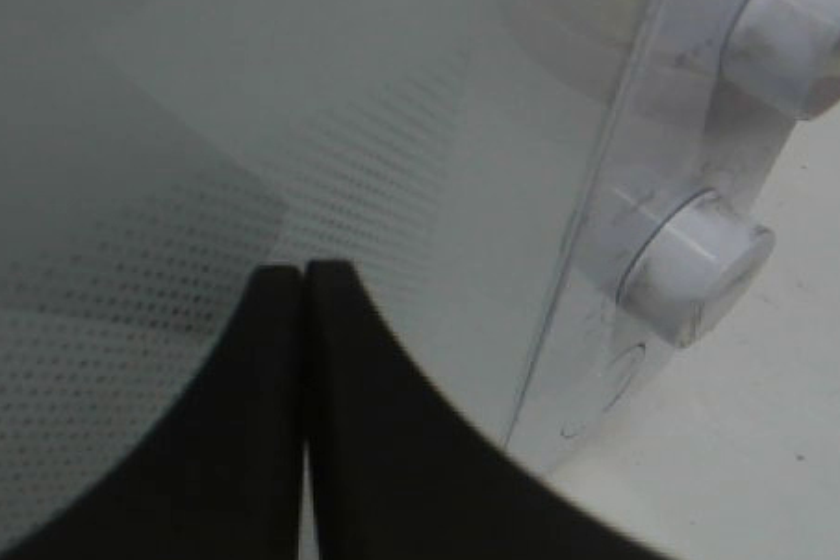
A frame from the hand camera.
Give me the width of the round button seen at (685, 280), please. ~3.2 centimeters.
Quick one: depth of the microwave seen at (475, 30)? ~13.0 centimeters.
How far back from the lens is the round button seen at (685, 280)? ~20.7 centimeters.
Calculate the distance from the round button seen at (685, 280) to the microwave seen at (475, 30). ~10.9 centimeters.
